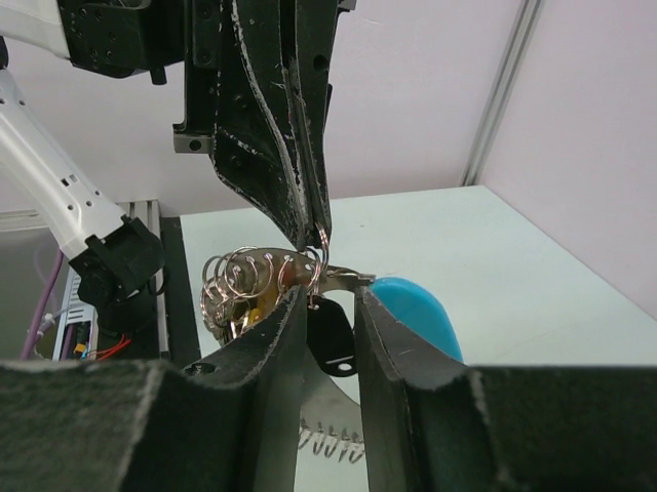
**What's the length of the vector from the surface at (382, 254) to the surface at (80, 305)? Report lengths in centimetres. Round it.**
47

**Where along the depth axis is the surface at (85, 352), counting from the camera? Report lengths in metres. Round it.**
0.48

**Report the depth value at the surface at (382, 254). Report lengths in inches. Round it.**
28

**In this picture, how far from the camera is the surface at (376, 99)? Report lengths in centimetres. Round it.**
79

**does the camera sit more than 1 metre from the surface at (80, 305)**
no

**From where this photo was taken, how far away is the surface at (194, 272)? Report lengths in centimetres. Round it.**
62

